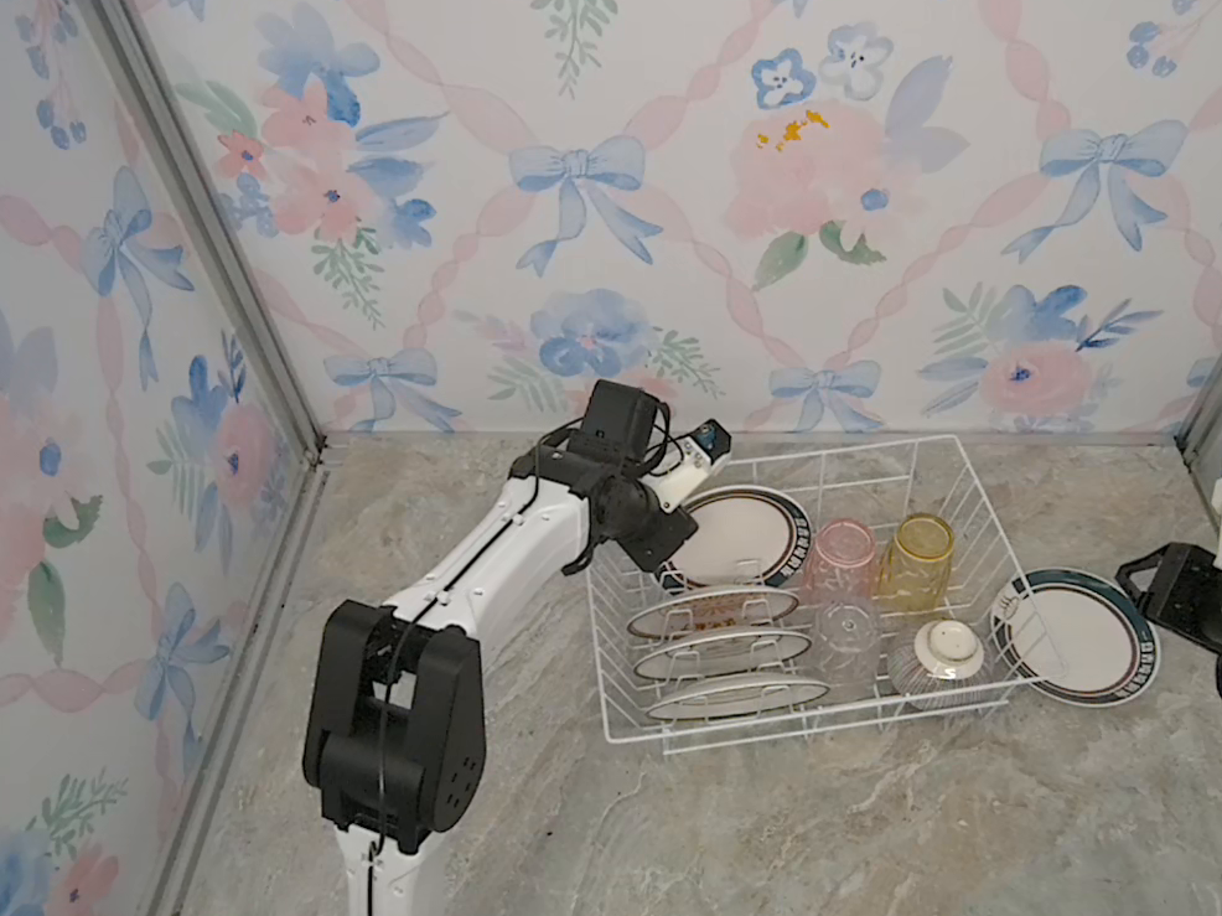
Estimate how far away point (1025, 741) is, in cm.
96.0
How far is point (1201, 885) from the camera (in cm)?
87.0
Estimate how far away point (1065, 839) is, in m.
0.90
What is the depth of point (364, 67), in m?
0.90
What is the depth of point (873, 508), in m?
1.16
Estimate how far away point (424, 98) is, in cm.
91.9
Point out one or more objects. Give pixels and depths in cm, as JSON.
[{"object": "clear glass cup", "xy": [645, 797], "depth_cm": 92.1}]
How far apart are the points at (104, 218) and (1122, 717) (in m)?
1.11
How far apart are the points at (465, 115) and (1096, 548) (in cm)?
86.5
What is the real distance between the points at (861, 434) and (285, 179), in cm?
76.0
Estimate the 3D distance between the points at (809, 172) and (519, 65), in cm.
31.4
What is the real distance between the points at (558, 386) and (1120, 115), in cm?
70.5
